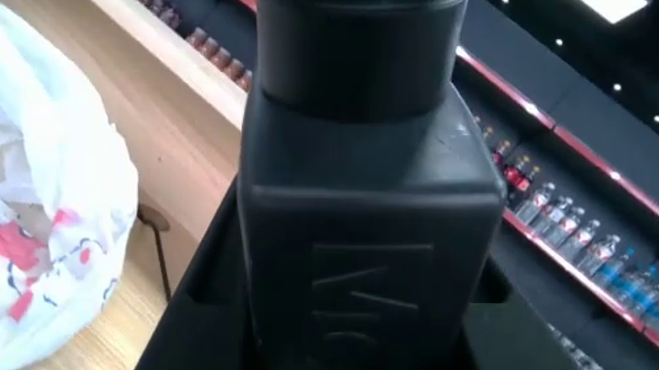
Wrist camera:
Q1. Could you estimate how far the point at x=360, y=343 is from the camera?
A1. approximately 7.2 cm

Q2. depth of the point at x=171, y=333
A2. approximately 7.1 cm

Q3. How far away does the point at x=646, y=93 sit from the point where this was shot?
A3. approximately 198.5 cm

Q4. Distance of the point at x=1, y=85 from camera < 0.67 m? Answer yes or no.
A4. yes

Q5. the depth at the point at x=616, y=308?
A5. approximately 182.9 cm

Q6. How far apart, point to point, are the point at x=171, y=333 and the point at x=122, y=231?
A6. approximately 26.6 cm

